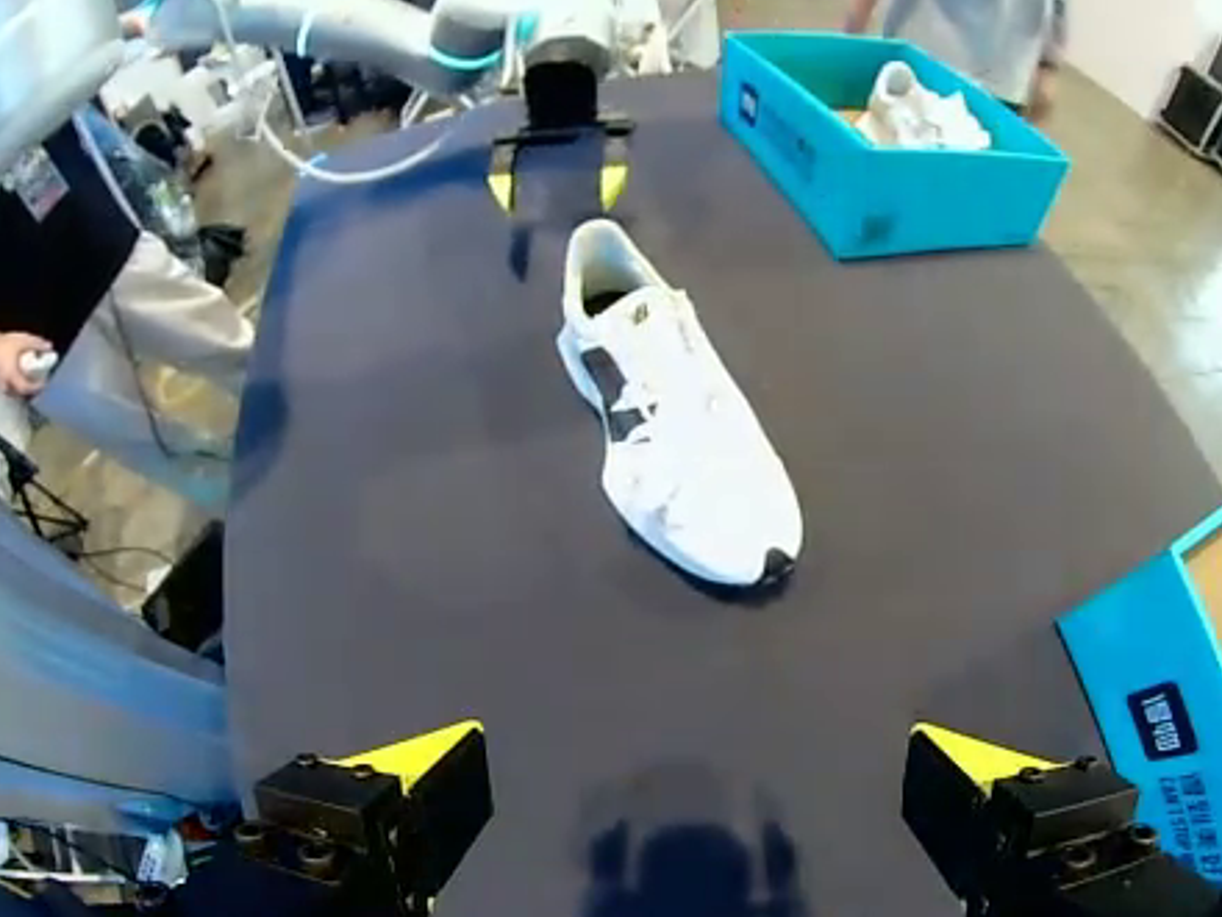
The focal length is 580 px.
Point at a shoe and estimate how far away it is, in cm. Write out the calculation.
Location: (695, 476)
Opposite edges: (606, 445), (730, 375)
Size in pixels = sqrt((730 - 606)**2 + (445 - 375)**2) = 142 px
Real size ~ 9.6 cm
Distance = focal length * real size / size in pixels = 580 * 9.6 / 142 = 39.2 cm
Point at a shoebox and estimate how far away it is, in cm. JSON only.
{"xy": [792, 87], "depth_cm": 48.9}
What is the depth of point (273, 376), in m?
0.48
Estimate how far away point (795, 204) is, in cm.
59.0
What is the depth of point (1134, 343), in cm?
163.2
